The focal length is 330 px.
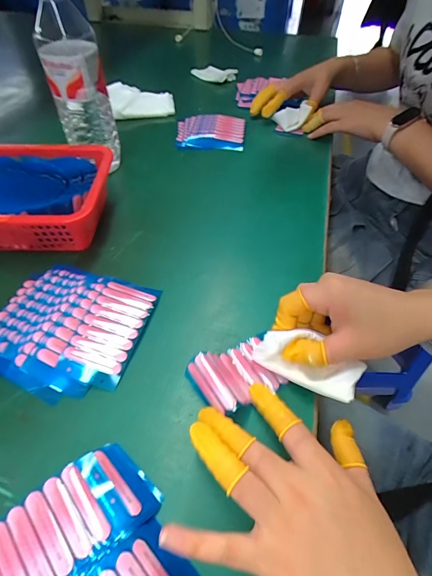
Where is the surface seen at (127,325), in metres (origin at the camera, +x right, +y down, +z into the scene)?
(-0.084, 0.035, 0.318)

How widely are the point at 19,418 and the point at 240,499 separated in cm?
18.6

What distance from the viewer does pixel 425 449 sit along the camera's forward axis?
0.448 metres

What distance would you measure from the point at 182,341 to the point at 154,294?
0.209 ft

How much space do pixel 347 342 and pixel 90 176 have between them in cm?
33.8

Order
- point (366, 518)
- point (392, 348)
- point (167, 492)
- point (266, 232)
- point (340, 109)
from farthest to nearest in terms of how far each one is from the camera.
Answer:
point (266, 232)
point (340, 109)
point (392, 348)
point (167, 492)
point (366, 518)

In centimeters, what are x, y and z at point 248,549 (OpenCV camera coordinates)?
(1.9, 15.1, 19.3)

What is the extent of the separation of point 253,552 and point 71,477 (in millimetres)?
123

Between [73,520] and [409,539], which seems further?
[409,539]

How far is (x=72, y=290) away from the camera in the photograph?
1.087 ft

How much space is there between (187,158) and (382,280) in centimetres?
41.2

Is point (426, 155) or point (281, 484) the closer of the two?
point (281, 484)

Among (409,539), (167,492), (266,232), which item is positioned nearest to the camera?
(167,492)

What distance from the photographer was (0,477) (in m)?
0.242

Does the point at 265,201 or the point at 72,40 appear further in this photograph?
the point at 265,201

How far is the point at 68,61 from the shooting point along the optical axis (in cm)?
38.7

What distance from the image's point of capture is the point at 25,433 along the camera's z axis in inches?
10.30

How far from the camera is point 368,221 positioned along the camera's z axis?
0.625 metres

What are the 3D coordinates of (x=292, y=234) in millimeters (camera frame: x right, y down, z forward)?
(152, -107, 662)

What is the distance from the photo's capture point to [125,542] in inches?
7.88

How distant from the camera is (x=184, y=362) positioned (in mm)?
302

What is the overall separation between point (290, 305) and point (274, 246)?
40.4cm

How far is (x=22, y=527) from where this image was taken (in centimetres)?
20.0
